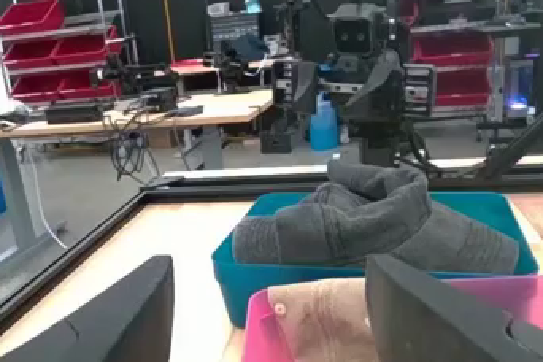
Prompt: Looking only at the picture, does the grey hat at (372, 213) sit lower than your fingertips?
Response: no

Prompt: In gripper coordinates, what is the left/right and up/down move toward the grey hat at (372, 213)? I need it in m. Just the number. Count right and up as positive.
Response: +0.108, -0.105

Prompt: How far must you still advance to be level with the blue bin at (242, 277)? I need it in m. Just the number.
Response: 0.299

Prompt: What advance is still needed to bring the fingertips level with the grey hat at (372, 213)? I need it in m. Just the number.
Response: 0.294

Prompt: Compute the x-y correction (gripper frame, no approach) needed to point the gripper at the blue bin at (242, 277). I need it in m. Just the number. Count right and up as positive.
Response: +0.002, -0.166

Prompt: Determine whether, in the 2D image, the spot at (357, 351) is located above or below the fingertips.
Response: below

